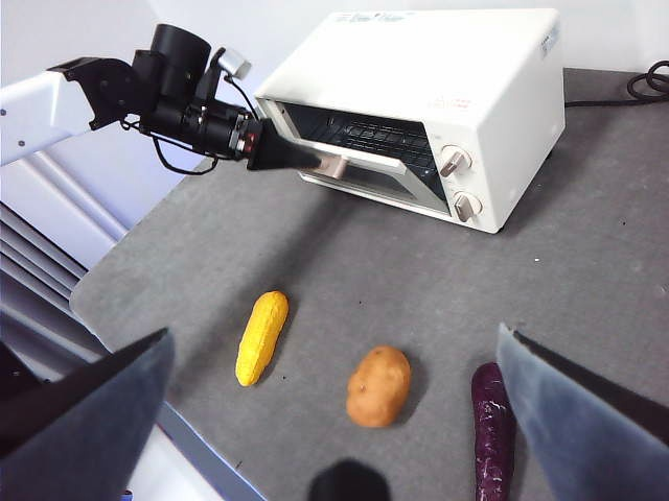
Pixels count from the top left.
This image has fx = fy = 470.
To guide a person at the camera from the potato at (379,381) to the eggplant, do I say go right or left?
right
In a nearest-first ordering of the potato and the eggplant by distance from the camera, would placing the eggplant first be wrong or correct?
wrong
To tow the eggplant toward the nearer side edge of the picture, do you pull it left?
no
